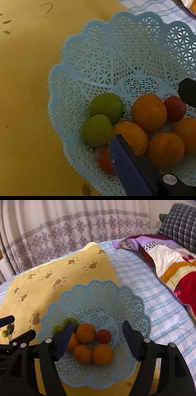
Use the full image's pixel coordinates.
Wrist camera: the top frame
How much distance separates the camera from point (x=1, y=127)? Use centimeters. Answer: Roughly 19.3 centimeters.
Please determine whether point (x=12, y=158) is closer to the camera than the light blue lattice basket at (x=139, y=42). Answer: Yes
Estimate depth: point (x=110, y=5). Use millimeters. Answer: Somewhere near 315 millimeters.
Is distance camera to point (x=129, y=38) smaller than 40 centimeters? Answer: Yes
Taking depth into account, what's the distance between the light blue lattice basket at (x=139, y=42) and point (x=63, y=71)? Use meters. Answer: Straight line: 0.115 meters.
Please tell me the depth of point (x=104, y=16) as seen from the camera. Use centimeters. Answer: 30.3 centimeters, roughly.
